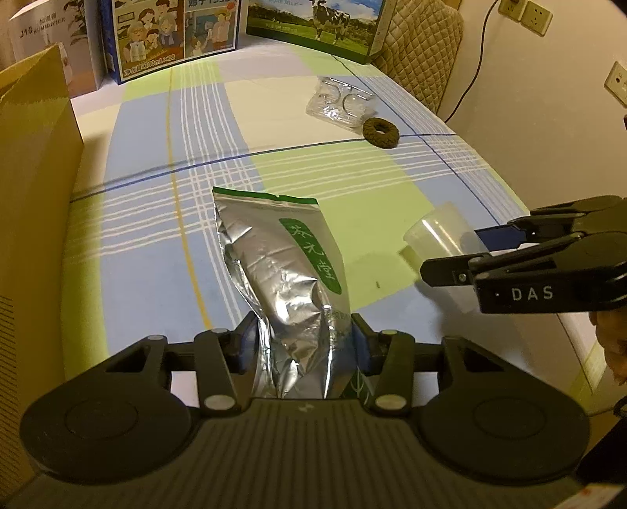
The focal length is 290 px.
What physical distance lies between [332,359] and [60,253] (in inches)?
8.52

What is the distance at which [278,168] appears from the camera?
0.864 ft

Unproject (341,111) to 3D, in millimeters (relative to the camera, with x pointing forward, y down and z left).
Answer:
(322, -165, -43)

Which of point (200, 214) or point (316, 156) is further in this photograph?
point (316, 156)

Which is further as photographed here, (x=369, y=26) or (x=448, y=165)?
(x=369, y=26)

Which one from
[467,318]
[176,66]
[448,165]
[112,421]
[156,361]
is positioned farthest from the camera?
[176,66]

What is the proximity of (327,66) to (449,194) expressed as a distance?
1.048 ft

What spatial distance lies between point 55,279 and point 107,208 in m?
0.080

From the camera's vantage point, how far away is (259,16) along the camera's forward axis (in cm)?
45.9

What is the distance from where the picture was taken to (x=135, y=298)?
172 millimetres

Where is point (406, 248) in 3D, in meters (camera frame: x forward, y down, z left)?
(0.232, 0.001, -0.083)

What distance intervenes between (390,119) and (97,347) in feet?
1.329

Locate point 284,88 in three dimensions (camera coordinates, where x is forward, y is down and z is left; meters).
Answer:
(0.361, -0.221, 0.030)

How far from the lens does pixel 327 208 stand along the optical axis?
244mm

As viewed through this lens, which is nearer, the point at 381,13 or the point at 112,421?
the point at 112,421

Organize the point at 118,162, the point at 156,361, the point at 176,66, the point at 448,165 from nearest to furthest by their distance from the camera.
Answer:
the point at 156,361
the point at 118,162
the point at 448,165
the point at 176,66

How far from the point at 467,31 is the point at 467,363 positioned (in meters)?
1.024

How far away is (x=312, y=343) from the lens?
4.96 inches

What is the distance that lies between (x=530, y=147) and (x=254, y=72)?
0.767 m

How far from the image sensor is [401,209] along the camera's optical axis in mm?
258

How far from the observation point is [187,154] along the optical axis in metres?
0.258

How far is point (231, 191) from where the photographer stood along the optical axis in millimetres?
174

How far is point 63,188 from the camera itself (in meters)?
0.188
